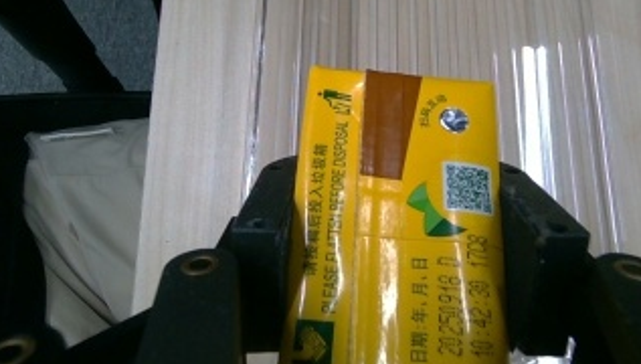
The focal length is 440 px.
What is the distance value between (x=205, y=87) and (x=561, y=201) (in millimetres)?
184

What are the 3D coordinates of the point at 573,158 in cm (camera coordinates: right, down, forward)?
(12.3, -1.1, 20.6)

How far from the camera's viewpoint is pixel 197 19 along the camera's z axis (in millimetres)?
235

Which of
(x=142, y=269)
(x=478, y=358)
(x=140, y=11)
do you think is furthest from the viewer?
(x=140, y=11)

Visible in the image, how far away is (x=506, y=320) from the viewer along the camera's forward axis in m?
0.07

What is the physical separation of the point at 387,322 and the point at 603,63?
0.708 ft

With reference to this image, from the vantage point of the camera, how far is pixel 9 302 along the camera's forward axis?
0.917ft

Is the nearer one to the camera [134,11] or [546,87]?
[546,87]

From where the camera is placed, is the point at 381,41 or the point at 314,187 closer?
the point at 314,187

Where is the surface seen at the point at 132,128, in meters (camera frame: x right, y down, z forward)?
(-0.141, -0.041, 0.337)

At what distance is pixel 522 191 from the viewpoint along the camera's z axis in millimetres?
71

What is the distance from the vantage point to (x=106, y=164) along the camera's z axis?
0.32 m

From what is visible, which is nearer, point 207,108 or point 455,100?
point 455,100

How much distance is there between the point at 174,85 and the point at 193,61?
0.02 meters

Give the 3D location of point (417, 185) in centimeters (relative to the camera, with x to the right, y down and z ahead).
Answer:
(1.6, 0.0, 7.0)

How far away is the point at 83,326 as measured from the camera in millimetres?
301

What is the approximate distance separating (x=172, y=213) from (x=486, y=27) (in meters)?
0.18

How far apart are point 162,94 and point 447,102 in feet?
0.61

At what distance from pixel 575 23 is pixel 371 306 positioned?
0.729ft

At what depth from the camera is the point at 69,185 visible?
1.019 ft

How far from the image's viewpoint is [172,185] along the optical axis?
0.22 metres

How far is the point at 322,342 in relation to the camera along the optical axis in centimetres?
6.8

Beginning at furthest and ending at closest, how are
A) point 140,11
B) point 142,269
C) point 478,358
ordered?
point 140,11 > point 142,269 > point 478,358
